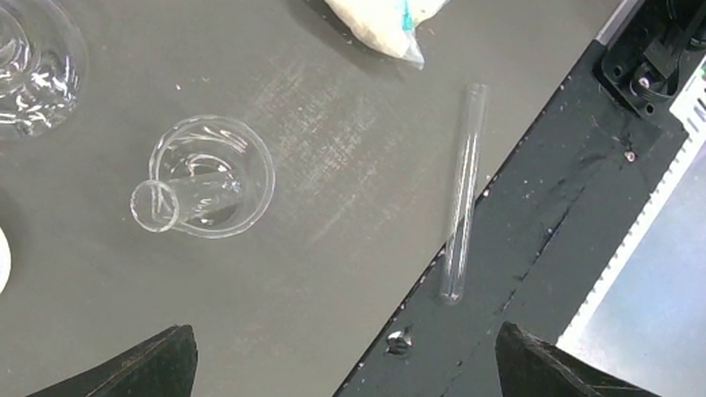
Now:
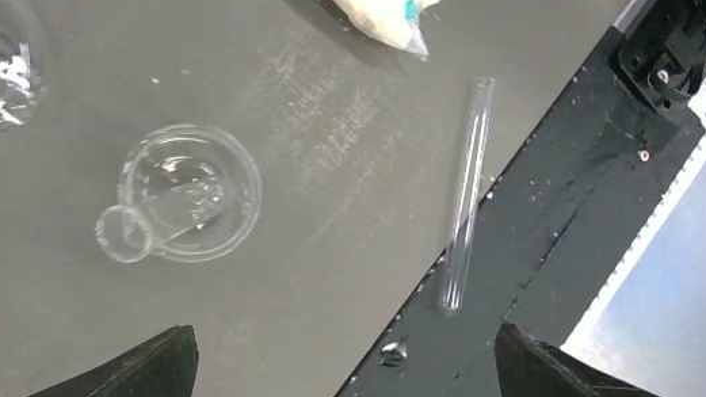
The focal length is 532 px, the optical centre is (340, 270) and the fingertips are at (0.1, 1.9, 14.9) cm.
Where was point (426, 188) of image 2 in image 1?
[426, 186]
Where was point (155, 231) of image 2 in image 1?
[179, 207]
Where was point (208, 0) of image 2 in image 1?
[226, 17]
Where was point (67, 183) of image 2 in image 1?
[99, 175]
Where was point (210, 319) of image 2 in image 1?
[225, 304]
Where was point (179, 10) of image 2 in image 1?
[200, 26]
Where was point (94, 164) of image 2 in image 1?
[124, 160]
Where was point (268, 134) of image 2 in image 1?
[280, 136]
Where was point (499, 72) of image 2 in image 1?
[491, 80]
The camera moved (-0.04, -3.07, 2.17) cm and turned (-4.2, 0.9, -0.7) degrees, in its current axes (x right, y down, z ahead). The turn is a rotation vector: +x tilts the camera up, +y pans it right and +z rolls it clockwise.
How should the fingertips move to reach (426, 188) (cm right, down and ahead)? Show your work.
Same point in image 1: (426, 186)
Lens distortion: small
Corrected for the turn = (426, 186) rotated by (4.2, -0.9, 0.7) degrees = (420, 147)
Disparity in y = 147 - 188 = -41 px
Pixels from centre = 147 - 270 = -123 px
Depth = (focal length * move down - pixels from centre * move ahead) / disparity = (532 * (-3.07) - (-123) * 2.17) / (-41) = (-1633.24 - (-266.91)) / (-41) = -1366.33 / (-41) = 33.3 cm
Right of the camera = (x - centre x) * depth / focal length = (426 - 340) * 33.3 / 532 = 5.4 cm
Down from the camera = (y - centre y) * depth / focal length = (188 - 270) * 33.3 / 532 = -5.1 cm
Offset = (right, down, depth) - fingertips = (5.4, -5.1, 33.3) - (0.1, 1.9, 14.9) = (5.3, -7.0, 18.4) cm
Between the fingers? no
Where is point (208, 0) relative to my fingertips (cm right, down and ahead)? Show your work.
Same point in image 1: (226, 17)
Lens distortion: small
Corrected for the turn = (226, 17) rotated by (4.2, -0.9, 0.7) degrees = (216, -35)
Disparity in y = -35 - 0 = -35 px
Pixels from centre = -35 - 270 = -305 px
Depth = (focal length * move down - pixels from centre * move ahead) / disparity = (532 * (-3.07) - (-305) * 2.17) / (-35) = (-1633.24 - (-661.85)) / (-35) = -971.39 / (-35) = 27.8 cm
Right of the camera: about -7.0 cm
Down from the camera: about -14.3 cm
Offset = (right, down, depth) - fingertips = (-7.0, -14.3, 27.8) - (0.1, 1.9, 14.9) = (-7.1, -16.2, 12.9) cm
Between the fingers? no
